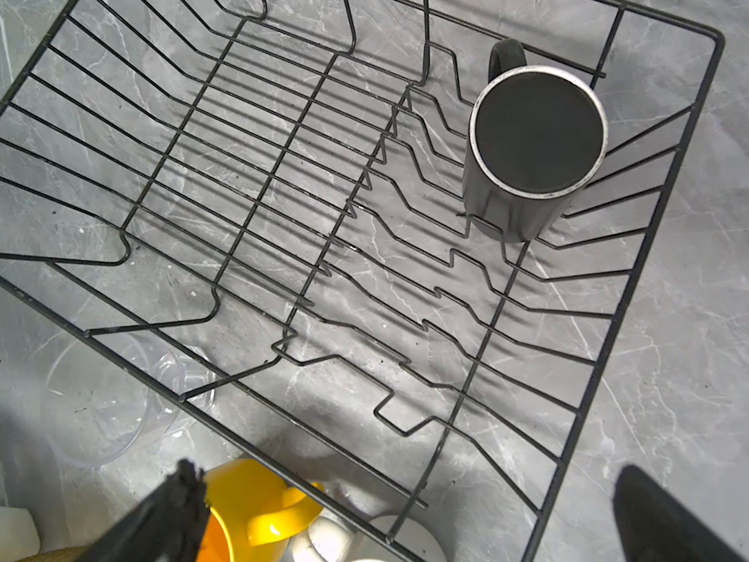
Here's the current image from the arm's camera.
In photo terms, if a rope tied to the black mug is pulled leftwards, does the black mug move away from the centre or toward the centre? Answer: toward the centre
To retreat from the black mug, should a gripper at the image's centre head left or right in the picture? Answer: left
Where would you grab the dish rack at (217,150), its left or right side, to pull it in toward the middle of the image? Answer: right
